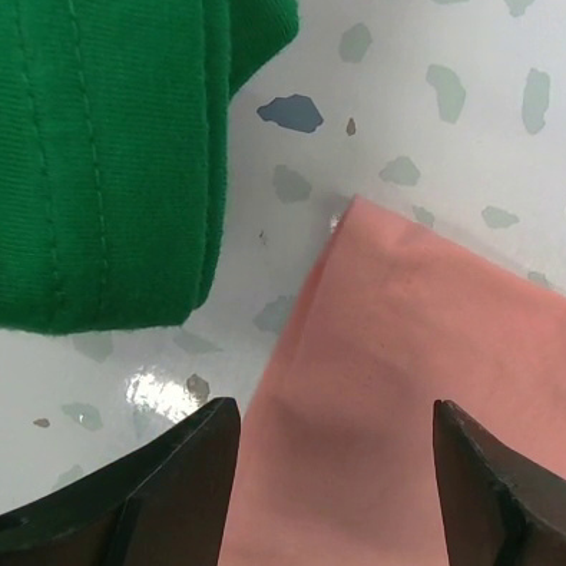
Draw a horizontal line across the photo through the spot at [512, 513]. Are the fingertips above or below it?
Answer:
The fingertips appear above the spot at [512, 513] in the photo.
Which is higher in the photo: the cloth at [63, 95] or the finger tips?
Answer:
In the photo, the cloth at [63, 95] appears higher than the finger tips.
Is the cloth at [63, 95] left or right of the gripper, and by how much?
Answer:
Looks like 2.7 cm left.
